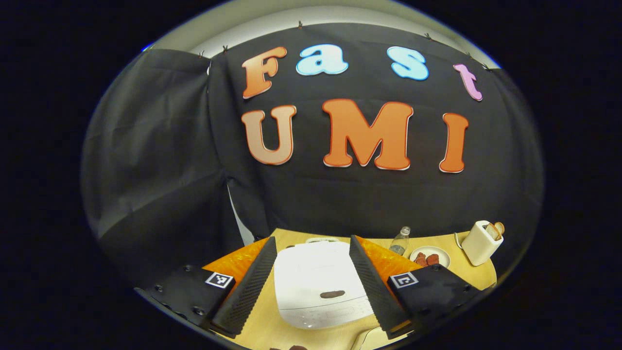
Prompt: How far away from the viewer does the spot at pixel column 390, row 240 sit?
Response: 61.3 cm

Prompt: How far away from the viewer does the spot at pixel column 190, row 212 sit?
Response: 58.9 cm

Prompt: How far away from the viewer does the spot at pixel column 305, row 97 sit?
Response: 56.8 cm

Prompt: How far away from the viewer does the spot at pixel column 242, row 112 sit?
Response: 69.5 cm

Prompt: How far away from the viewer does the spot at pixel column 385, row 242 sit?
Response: 60.4 cm

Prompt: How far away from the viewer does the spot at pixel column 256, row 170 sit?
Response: 81.9 cm

